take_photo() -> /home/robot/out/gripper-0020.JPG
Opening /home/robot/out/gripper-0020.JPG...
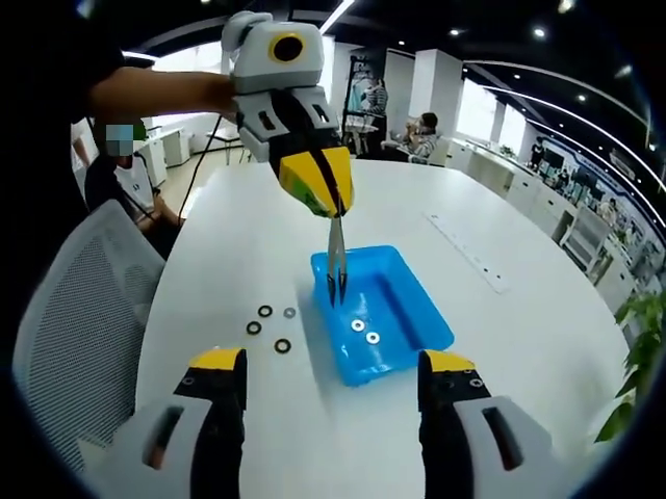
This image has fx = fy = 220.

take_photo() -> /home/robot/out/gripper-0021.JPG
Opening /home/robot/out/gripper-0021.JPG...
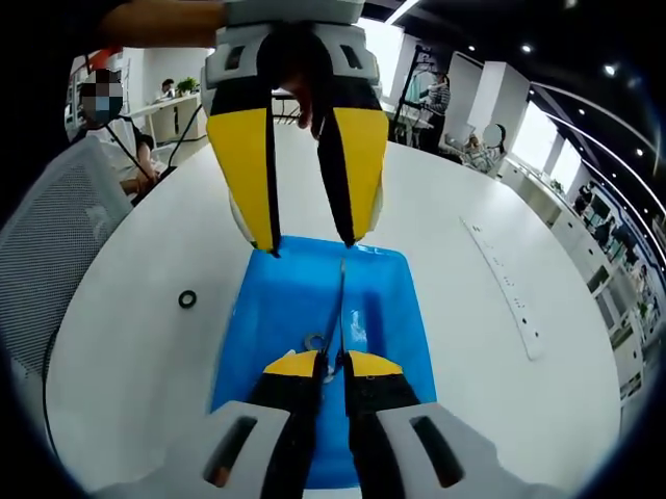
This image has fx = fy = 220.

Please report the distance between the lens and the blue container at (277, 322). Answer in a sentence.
The blue container at (277, 322) has a depth from the camera of 6.7 inches.
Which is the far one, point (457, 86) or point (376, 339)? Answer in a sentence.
Depth comparison of point (457, 86) and point (376, 339): the farther is point (457, 86).
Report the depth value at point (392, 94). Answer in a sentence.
Measured from the camera, point (392, 94) is 123.7 inches away.
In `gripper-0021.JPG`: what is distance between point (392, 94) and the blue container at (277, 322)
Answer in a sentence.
Measured in 3D, the distance from point (392, 94) to the blue container at (277, 322) is 171.5 inches.
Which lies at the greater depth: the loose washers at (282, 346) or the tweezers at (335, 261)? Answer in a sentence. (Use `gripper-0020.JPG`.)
Of the loose washers at (282, 346) and the tweezers at (335, 261), the one with the larger depth is the loose washers.
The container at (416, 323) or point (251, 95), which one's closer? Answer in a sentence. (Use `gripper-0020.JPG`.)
Of the container at (416, 323) and point (251, 95), the one nearer the lens is point (251, 95).
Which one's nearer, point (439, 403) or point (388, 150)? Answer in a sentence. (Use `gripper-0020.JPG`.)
Of point (439, 403) and point (388, 150), the one in front from the camera's view is point (439, 403).
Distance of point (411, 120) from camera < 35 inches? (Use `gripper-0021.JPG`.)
no
